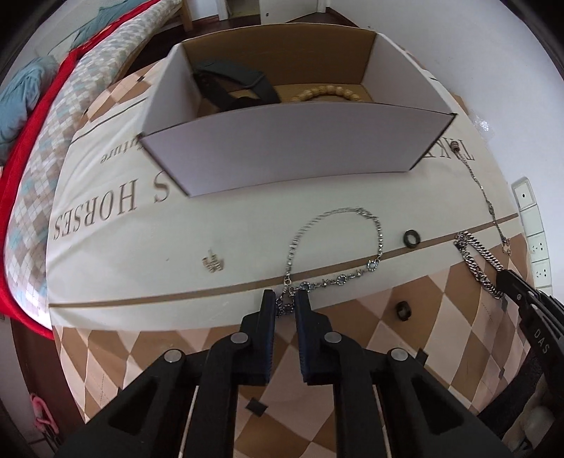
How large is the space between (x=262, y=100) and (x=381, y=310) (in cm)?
16.8

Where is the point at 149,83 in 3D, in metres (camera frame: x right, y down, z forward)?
(-0.181, -0.209, 0.191)

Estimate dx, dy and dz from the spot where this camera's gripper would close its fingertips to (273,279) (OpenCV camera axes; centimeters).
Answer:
(-0.6, -1.0, 0.2)

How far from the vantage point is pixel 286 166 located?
130mm

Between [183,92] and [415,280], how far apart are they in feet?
0.732

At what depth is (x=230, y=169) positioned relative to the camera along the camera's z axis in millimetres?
124

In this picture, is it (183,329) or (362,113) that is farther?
(183,329)

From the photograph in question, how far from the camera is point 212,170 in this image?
0.120 meters

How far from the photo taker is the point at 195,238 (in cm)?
13.9

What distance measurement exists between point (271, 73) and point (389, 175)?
0.472 feet

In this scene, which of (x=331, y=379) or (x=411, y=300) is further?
(x=411, y=300)

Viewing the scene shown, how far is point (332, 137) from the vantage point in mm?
106

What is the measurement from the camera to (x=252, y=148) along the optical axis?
0.106 metres

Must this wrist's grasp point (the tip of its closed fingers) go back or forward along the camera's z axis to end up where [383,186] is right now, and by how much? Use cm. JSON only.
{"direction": "forward", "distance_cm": 1.8}

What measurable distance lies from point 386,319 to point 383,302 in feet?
0.039

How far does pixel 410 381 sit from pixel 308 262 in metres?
0.094

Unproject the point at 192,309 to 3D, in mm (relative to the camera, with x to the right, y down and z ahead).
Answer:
(-59, 46, 128)

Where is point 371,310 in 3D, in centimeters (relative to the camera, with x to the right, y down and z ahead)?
(5.7, 4.6, 12.7)

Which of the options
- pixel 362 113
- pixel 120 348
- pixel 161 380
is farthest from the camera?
pixel 120 348

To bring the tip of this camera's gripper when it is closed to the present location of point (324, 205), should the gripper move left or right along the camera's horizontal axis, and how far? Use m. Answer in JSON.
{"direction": "right", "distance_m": 0.028}

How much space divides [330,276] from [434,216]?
0.332 feet

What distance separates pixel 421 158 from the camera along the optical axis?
0.132m

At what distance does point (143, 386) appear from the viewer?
0.159 ft

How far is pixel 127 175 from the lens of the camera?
154mm

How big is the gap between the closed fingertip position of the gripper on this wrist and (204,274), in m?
0.052

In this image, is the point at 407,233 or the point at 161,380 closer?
the point at 161,380

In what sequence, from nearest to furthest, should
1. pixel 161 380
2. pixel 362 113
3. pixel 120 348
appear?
pixel 161 380
pixel 362 113
pixel 120 348
